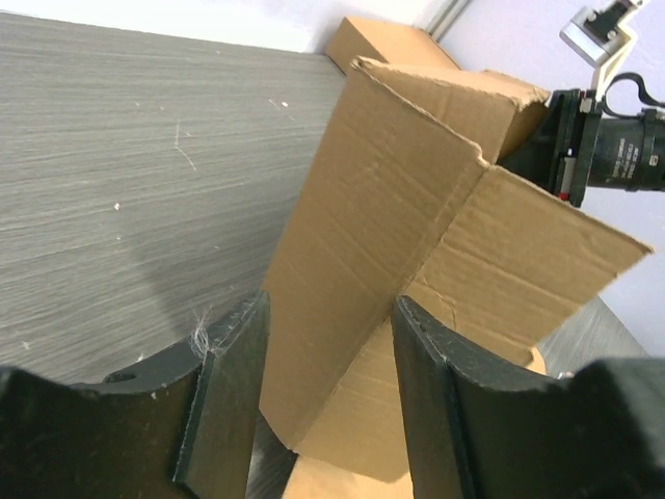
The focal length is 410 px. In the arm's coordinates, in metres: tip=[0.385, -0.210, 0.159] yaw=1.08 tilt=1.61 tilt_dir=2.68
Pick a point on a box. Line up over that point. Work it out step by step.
Box: at (407, 208)
Where the gripper would land: (204, 419)
Gap right in the picture ≈ 0.009 m
Gap up in the picture ≈ 0.017 m
Picture right, in the arm's axes = (cos(yaw), sin(yaw)) = (cos(1.08), sin(1.08)) = (0.471, 0.882)
Picture up, in the arm's axes = (-sin(yaw), cos(yaw)) = (-0.882, 0.471)
Move = gap right × picture right + gap up × picture up = 0.009 × (0.471, 0.882) + 0.017 × (-0.882, 0.471) = (-0.011, 0.016) m
Goal = tip + move = (0.385, -0.210) + (-0.011, 0.016) = (0.374, -0.194) m
Length of the move = √((-0.011)² + 0.016²) = 0.019 m
Lined up already (within 0.02 m)? 0.019 < 0.02, so yes
